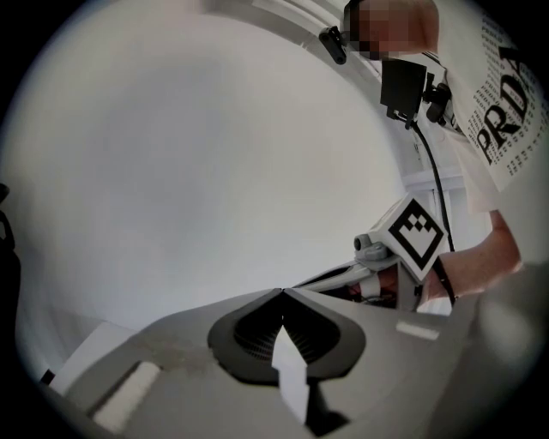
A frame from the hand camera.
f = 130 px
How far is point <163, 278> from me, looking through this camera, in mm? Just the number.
245
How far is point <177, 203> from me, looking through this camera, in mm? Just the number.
276
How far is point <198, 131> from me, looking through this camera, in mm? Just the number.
298
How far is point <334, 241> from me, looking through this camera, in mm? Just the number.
499
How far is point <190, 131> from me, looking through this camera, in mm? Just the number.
288
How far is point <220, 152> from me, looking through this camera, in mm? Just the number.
326
